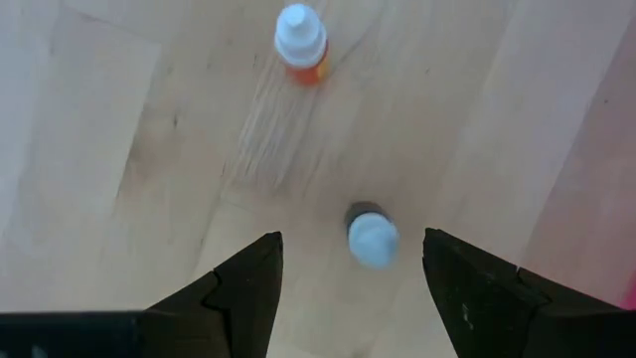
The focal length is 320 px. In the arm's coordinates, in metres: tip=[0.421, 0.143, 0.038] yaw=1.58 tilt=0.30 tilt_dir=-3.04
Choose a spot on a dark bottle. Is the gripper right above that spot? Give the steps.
Dark bottle: pixel (373, 239)
Where the gripper would land: (349, 235)
Error right in the picture ≈ 0.007 m
Error up in the picture ≈ 0.000 m
Picture right, in the arm's axes = (cos(yaw), sin(yaw)) = (cos(1.58), sin(1.58)) = (-0.009, 1.000)
Picture up, in the arm's axes = (-sin(yaw), cos(yaw)) = (-1.000, -0.009)
Move = error right × picture right + error up × picture up = 0.007 × (-0.009, 1.000) + 0.000 × (-1.000, -0.009) = (0.000, 0.007) m
Goal = tip + move = (0.421, 0.143) + (0.000, 0.007) = (0.421, 0.150) m
Distance to move = √(0.000² + 0.007²) = 0.007 m
Lined up (within 0.02 m)? 0.007 < 0.02, so yes
